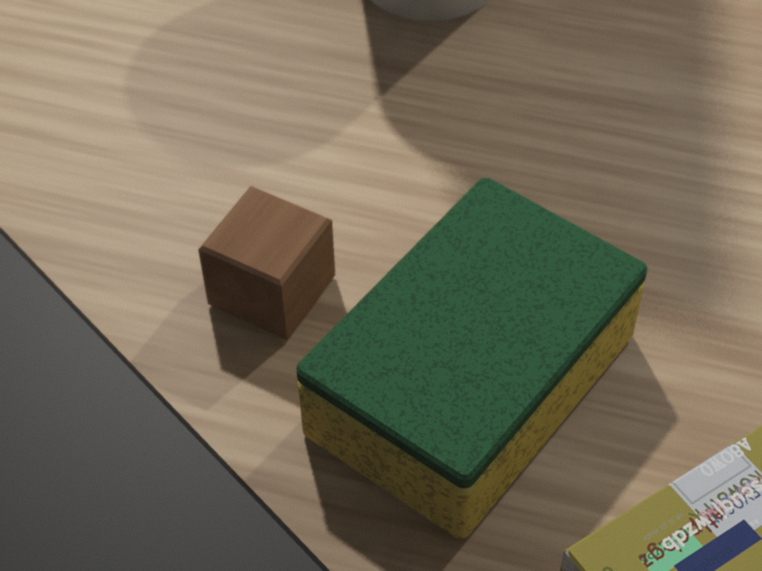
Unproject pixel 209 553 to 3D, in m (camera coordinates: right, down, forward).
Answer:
(-0.043, 0.068, 0.357)

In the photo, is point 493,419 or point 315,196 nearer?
point 493,419

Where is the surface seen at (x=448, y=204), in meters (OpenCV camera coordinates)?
(0.021, -0.026, 0.445)

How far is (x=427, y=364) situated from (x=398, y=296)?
0.93 inches

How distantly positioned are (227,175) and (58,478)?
0.125 m

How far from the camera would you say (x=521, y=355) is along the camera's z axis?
1.208ft

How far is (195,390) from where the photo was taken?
403 mm

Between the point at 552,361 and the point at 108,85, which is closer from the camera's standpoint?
the point at 552,361

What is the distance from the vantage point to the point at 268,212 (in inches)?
16.03

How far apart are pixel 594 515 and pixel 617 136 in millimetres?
142

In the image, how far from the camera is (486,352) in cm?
36.9

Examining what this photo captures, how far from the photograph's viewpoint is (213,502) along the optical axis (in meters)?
0.366

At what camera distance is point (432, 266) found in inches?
15.25

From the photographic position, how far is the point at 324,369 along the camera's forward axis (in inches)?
14.42

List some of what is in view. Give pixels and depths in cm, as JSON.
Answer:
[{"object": "cube", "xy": [268, 262], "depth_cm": 39.6}]

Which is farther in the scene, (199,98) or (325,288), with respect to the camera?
(199,98)

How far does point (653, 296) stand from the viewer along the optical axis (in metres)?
0.421

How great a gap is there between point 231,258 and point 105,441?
0.062 m
